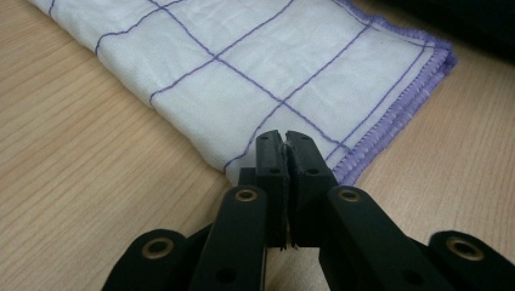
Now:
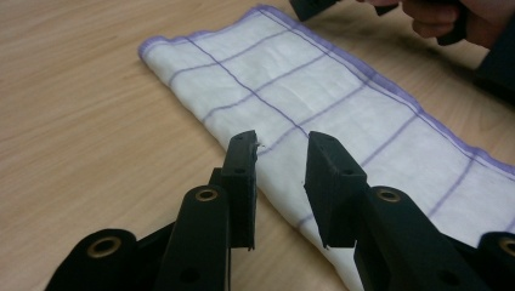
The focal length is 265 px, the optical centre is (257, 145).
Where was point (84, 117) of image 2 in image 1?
out of view
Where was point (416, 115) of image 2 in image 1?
out of view
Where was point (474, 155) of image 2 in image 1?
[370, 22]
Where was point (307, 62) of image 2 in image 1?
out of view
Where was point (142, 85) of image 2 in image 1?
out of view
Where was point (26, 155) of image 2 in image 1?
out of view
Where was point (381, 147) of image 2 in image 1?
[266, 21]
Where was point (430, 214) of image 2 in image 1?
[309, 78]
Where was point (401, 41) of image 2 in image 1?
out of view
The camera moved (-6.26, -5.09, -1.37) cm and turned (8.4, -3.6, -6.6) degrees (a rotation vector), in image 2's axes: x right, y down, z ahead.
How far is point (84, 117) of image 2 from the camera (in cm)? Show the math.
Same point in image 1: out of view, so can't triangulate
Depth by eye ≈ 18.2 cm
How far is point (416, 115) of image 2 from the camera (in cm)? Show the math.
Same point in image 1: out of view, so can't triangulate
Depth by eye ≈ 19.4 cm
